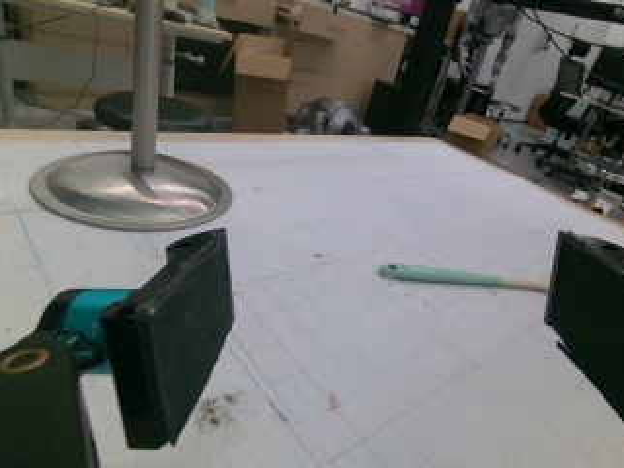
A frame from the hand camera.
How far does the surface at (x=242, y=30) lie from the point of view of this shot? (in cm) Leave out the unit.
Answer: 267.5
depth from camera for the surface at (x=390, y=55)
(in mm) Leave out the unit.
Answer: 3299
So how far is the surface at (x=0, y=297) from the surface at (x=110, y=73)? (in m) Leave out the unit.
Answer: 1.878
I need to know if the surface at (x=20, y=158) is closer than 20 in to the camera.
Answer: yes
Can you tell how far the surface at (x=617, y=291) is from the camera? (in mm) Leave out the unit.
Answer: 72
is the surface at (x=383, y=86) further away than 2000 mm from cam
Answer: yes
